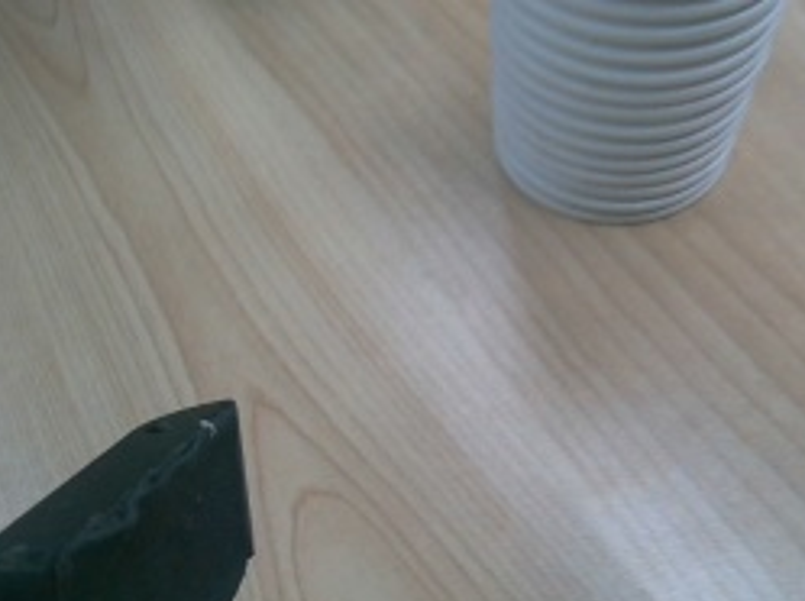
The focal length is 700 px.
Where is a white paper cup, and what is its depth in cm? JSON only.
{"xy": [625, 72], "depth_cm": 15.6}
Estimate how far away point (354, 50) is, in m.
0.24
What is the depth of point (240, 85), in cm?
23.0
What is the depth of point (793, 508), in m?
0.16
